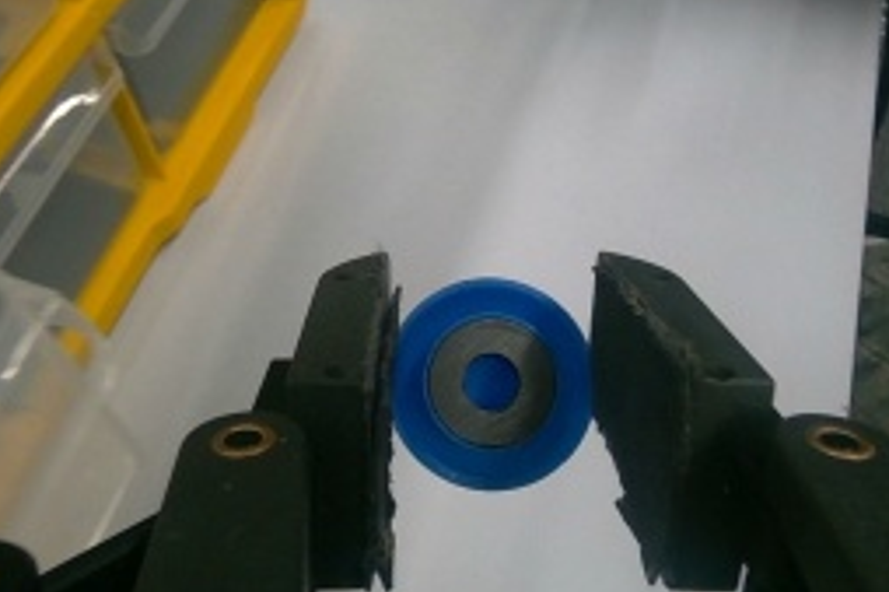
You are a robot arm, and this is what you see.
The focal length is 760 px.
To fit around the small blue washer, the fingers should spread 2.2 centimeters.
